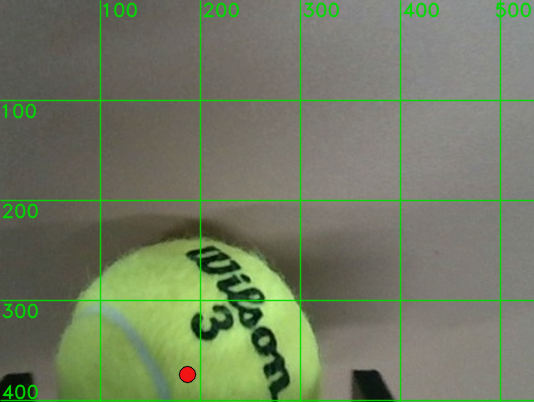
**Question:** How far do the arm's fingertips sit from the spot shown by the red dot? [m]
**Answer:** 0.05 m away.

